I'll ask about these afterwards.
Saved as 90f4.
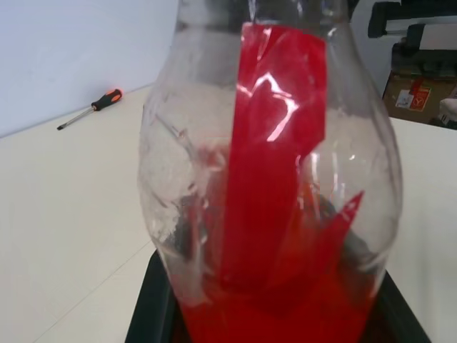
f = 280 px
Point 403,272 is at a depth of 26.4 cm.
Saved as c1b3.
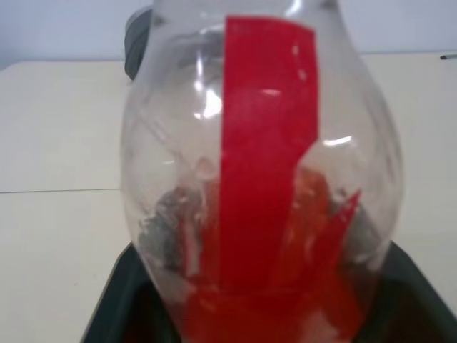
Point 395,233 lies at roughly 18.8 cm from the camera.
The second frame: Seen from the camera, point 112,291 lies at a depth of 6.2 cm.
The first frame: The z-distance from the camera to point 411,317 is 6.1 cm.
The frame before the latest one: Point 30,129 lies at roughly 55.4 cm from the camera.
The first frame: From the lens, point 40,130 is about 54.8 cm away.
